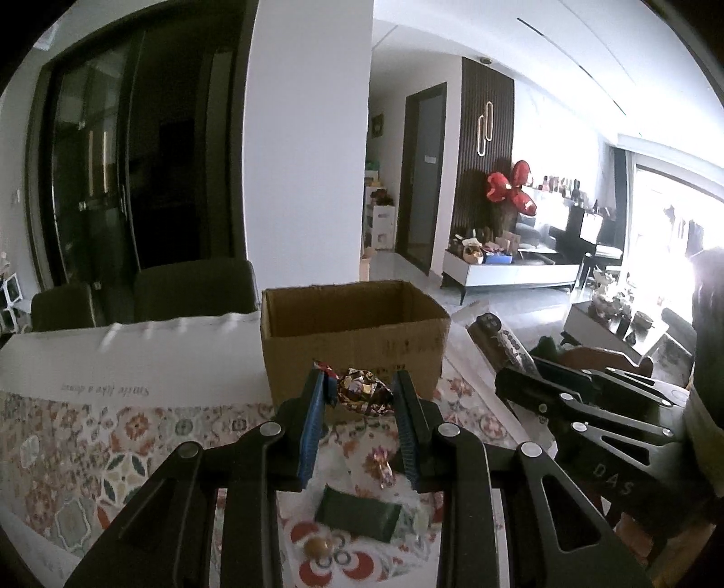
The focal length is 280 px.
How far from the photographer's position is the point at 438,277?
2.699 meters

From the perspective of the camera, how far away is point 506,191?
2.160 m

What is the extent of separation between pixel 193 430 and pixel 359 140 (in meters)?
1.336

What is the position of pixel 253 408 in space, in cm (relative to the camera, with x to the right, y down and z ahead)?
(-16.0, 15.2, 38.1)

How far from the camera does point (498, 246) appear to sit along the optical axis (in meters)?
2.313

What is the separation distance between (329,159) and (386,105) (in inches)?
118.57

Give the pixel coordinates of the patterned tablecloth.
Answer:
(91, 434)

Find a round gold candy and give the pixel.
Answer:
(318, 548)

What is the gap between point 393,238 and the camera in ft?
11.856

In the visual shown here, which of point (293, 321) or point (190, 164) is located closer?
point (293, 321)

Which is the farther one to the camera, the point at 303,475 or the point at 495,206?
the point at 495,206

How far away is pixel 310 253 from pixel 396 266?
188.1 cm

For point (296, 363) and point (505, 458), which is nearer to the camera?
point (505, 458)

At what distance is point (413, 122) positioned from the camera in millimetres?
2817

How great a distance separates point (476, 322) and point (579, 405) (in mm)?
87

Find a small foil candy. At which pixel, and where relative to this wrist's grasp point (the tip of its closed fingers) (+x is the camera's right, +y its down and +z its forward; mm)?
[380, 466], offset (28, 165, 179)

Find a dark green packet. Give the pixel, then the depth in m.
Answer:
(358,514), 0.241 m

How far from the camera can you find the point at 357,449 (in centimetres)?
33.2

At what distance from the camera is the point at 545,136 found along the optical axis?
2.128 m

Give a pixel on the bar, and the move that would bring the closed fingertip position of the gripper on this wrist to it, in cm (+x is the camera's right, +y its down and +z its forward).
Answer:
[502, 339], offset (8.8, -1.5, 2.2)

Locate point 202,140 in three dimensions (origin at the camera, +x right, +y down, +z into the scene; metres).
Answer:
(-0.832, -0.890, 1.117)

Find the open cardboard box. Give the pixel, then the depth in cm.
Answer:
(353, 335), 30.2 cm

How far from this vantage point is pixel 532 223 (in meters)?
2.562
